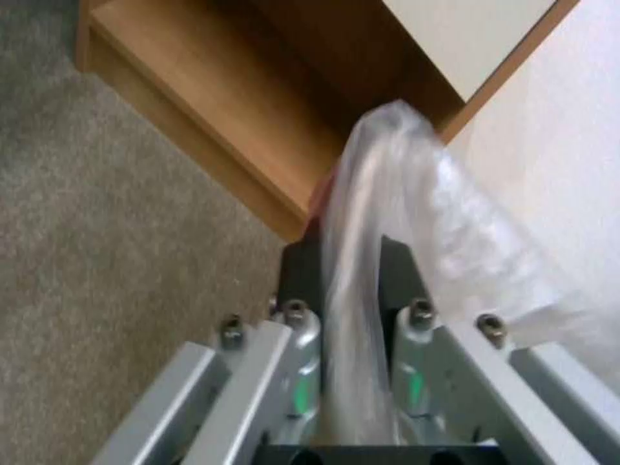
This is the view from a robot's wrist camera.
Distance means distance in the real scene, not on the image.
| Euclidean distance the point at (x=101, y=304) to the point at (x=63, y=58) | 25.0cm |
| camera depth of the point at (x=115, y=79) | 40.3cm |
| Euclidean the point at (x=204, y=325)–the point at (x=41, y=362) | 14.3cm |
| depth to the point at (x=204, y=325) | 36.0cm |
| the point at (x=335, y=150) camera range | 53.8cm |
